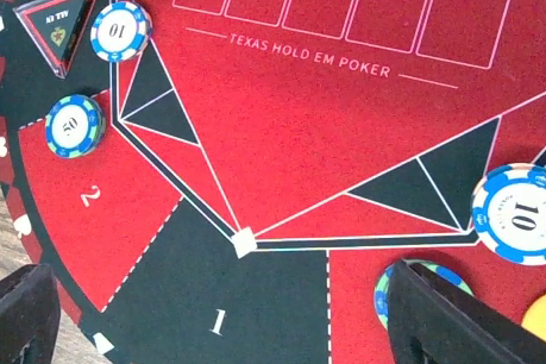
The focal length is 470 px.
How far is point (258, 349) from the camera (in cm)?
24.4
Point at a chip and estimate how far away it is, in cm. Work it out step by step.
Position in the image: (527, 212)
Edge pixels: (527, 164), (527, 264)
Size in pixels = 264 - 164 = 100 px
Real size ≈ 4.2 cm
Depth = focal length * real size / size in pixels = 470 * 4.2 / 100 = 19.7 cm
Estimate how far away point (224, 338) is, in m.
0.251
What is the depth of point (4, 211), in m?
0.322
